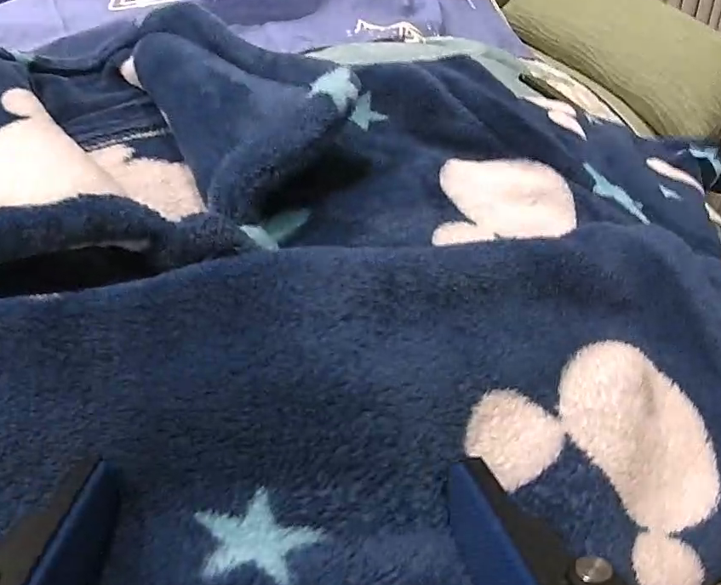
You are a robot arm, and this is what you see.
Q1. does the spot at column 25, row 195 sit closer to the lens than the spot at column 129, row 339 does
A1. no

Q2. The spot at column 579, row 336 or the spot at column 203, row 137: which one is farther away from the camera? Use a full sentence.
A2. Of the spot at column 579, row 336 and the spot at column 203, row 137, the one farther from the camera is the spot at column 203, row 137.

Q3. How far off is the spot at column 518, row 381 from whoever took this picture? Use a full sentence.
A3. In camera coordinates, the spot at column 518, row 381 has a depth of 12.3 centimeters.

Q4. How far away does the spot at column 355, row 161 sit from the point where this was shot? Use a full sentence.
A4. Relative to the camera, the spot at column 355, row 161 sits at a depth of 20.9 centimeters.

